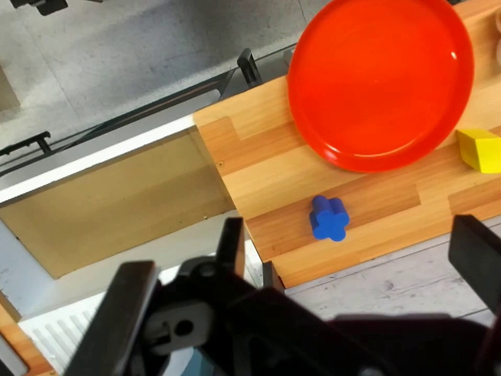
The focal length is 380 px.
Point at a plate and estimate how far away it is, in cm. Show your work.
Position in the image: (380, 76)
Edge pixels: (288, 86), (472, 86)
Size in pixels = 472 - 288 = 184 px
Actual size: about 17.3 cm
Distance = focal length * actual size / size in pixels = 380 * 17.3 / 184 = 35.7 cm
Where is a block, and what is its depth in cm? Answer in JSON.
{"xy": [482, 145], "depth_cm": 36.3}
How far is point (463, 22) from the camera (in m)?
0.355
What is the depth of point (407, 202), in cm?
43.6
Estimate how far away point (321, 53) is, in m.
0.372
